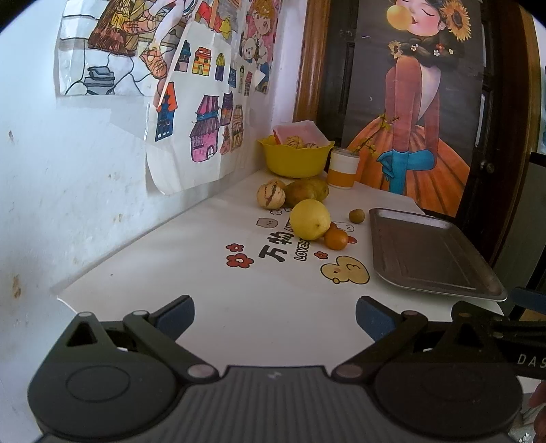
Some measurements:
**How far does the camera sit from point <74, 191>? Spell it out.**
seven inches

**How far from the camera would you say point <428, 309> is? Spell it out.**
nine inches

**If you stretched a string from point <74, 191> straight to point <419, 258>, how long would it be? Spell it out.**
eighteen inches

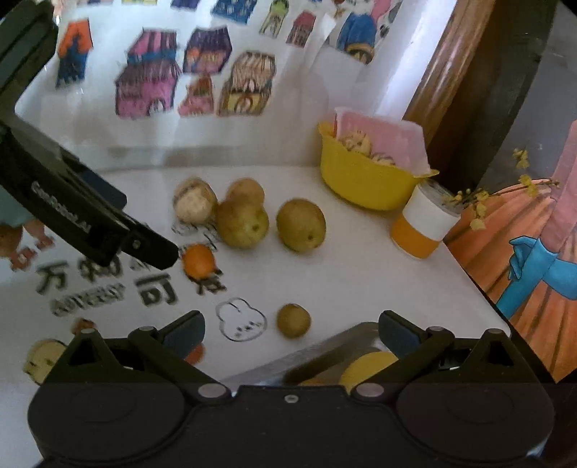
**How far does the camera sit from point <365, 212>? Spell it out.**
seventeen inches

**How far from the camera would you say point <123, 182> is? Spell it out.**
eleven inches

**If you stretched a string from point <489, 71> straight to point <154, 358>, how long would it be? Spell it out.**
thirty inches

